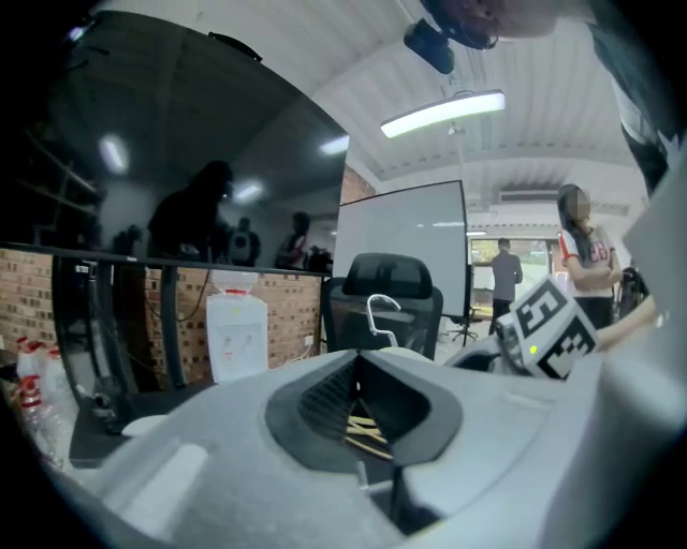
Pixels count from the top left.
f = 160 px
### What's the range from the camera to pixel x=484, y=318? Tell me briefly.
The depth is 114.8 in.

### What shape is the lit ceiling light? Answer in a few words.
A long, thin rectangle

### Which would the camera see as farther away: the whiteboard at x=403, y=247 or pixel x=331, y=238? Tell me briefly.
The whiteboard at x=403, y=247 is further away.

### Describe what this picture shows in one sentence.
A fisheye view from a gripper shows an office-like room with a large dark screen, a water dispenser against a brick wall, a black mesh chair, a whiteboard and several people.

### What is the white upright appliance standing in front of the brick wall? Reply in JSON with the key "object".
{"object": "water dispenser"}

